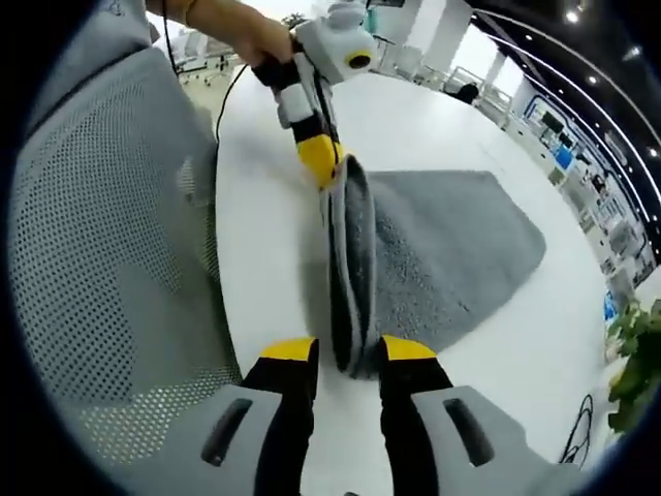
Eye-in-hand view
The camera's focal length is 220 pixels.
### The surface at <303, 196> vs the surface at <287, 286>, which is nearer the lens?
surface at <287, 286>

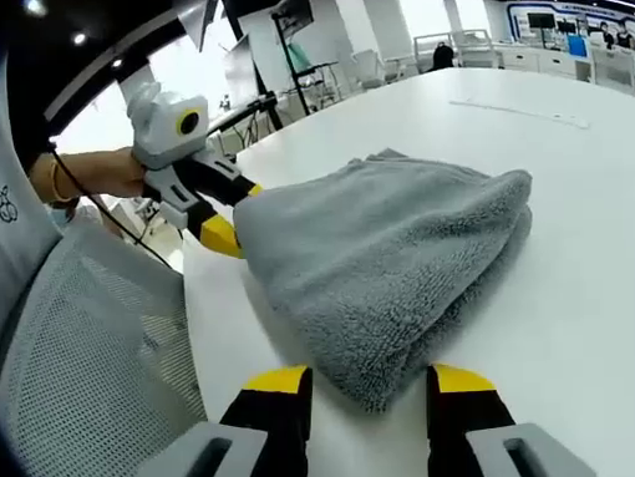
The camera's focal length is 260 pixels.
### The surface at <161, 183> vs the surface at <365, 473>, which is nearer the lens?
surface at <365, 473>

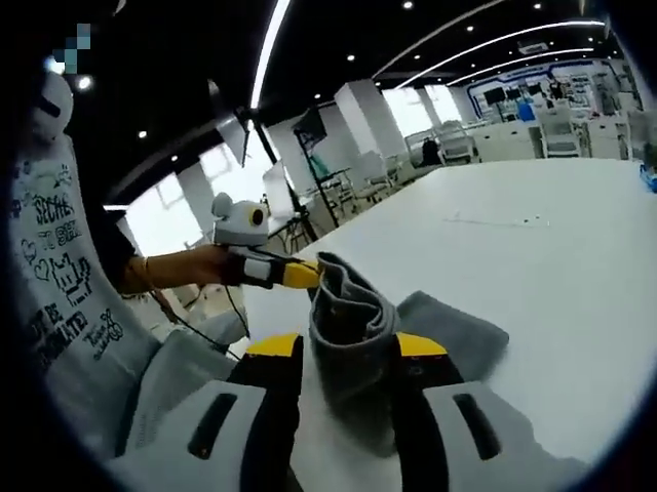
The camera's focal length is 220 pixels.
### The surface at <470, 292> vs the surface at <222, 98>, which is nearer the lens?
surface at <470, 292>

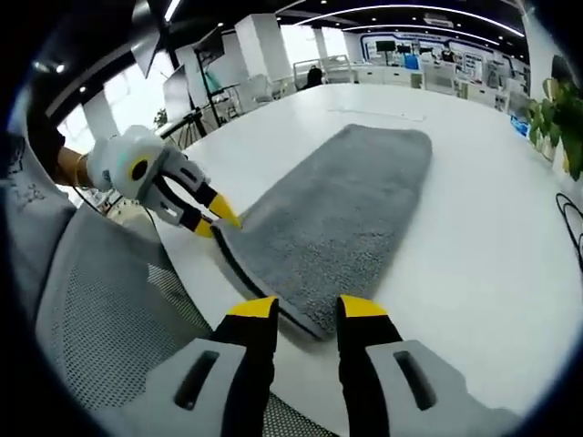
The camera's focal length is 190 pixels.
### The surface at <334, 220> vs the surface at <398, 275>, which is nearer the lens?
surface at <398, 275>

